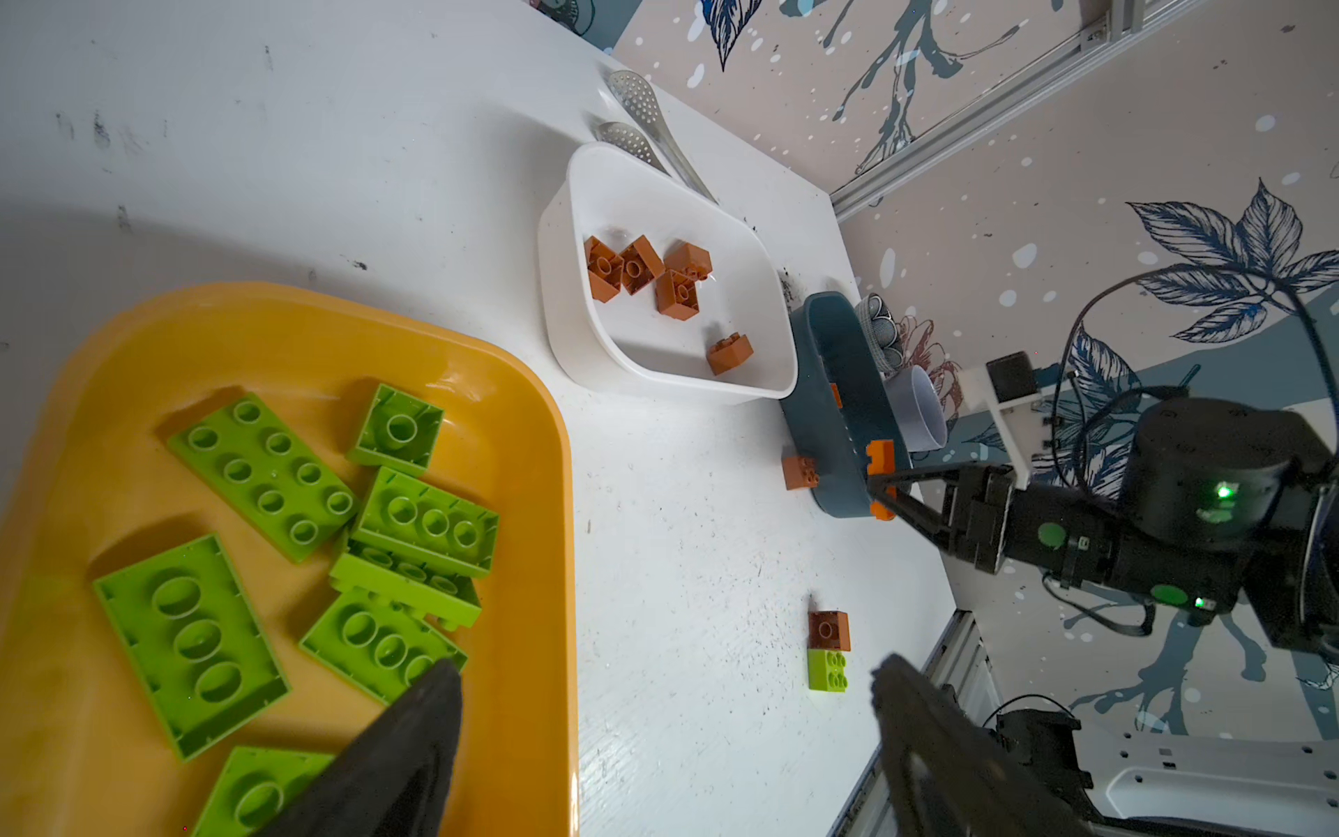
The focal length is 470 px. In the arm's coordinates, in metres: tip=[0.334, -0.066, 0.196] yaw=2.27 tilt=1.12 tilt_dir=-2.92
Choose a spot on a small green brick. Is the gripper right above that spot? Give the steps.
Small green brick: pixel (178, 608)
Where the gripper would land: (392, 670)
Error right in the picture ≈ -0.075 m
Error up in the picture ≈ 0.020 m
Picture right, in the arm's axes = (cos(yaw), sin(yaw)) = (cos(2.27), sin(2.27)) = (-0.644, 0.765)
Picture up, in the arm's axes = (-sin(yaw), cos(yaw)) = (-0.765, -0.644)
Move = error right × picture right + error up × picture up = -0.075 × (-0.644, 0.765) + 0.020 × (-0.765, -0.644) = (0.033, -0.070) m
Target = tip + move = (0.334, -0.066) + (0.033, -0.070) = (0.367, -0.136) m
Distance to move = √(0.033² + (-0.070)²) = 0.077 m
Lined up (within 0.02 m)? 0.077 ≥ 0.02, so no
